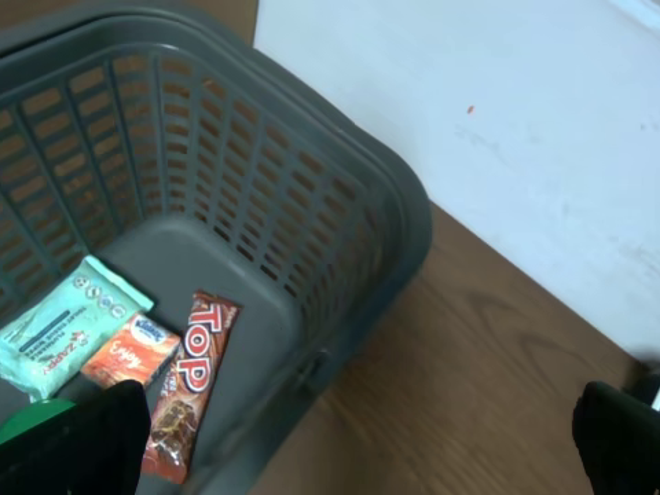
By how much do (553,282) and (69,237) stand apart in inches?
24.02

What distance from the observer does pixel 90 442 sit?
0.264ft

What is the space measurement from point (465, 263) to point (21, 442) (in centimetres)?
62.6

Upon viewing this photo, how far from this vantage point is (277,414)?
0.753 feet

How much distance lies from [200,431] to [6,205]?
25.3 cm

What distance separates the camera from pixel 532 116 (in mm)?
509

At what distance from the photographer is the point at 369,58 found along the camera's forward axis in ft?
1.971

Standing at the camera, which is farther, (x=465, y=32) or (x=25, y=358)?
(x=465, y=32)

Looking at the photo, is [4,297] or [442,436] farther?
[442,436]

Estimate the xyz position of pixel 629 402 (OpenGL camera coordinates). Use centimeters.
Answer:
(5.3, -2.7, -7.5)

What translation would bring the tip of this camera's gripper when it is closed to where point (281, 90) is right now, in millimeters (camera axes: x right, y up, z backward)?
(-41, 153, -245)

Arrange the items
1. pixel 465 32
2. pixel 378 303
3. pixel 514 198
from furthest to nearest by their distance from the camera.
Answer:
pixel 514 198
pixel 465 32
pixel 378 303

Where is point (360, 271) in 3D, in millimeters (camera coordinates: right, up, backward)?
(25, -19, -351)

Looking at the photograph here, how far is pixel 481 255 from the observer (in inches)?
25.96

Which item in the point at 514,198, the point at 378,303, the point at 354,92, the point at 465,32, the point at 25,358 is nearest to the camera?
the point at 378,303

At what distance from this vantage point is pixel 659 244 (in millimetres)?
502

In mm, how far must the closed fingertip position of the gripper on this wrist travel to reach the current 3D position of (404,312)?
501

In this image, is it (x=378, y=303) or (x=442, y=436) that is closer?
(x=378, y=303)

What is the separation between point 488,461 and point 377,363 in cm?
17.2

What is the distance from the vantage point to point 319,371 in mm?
236

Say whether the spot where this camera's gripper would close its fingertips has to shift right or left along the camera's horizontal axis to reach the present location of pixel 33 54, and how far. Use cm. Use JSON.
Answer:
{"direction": "left", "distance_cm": 20.1}

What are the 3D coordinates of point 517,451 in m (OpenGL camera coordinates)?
(0.228, -0.248, -0.525)

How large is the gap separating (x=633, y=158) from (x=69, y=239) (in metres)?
0.590

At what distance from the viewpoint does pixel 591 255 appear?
0.566 metres

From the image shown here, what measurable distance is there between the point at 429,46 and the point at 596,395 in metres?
0.535

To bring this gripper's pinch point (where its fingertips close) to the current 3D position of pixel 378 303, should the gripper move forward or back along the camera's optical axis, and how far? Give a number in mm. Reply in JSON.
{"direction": "forward", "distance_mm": 173}

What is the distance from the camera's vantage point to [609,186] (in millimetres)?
501
